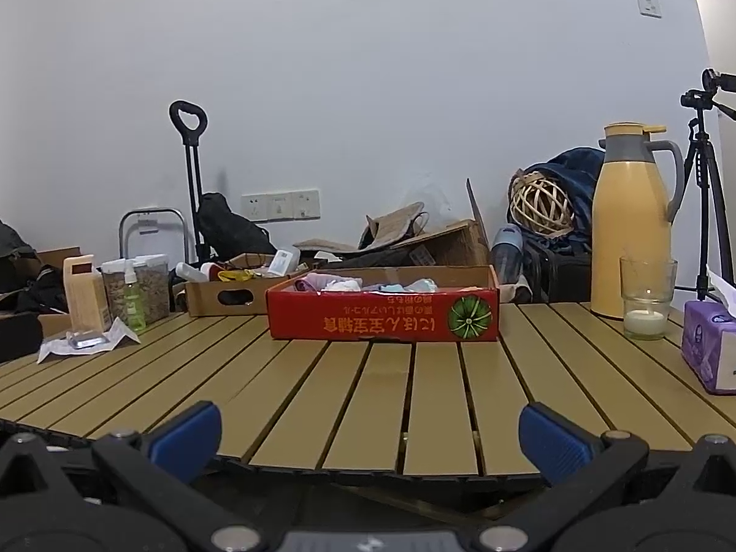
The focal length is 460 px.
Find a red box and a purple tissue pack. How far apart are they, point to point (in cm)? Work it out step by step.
Red box: pixel (463, 310), depth ≈ 58.2 cm
Purple tissue pack: pixel (733, 357), depth ≈ 33.1 cm
Difference in the image plane ≈ 22.8 cm
Depth difference = 58.2 − 33.1 = 25.1 cm
Distance = √(difference in the image plane² + depth difference²) = √(22.8² + 25.1²) = 33.9 cm
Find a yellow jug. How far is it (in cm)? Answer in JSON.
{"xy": [634, 213], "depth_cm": 59.4}
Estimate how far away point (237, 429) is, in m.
0.37
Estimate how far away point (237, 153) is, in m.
1.37
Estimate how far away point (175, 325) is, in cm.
78.1
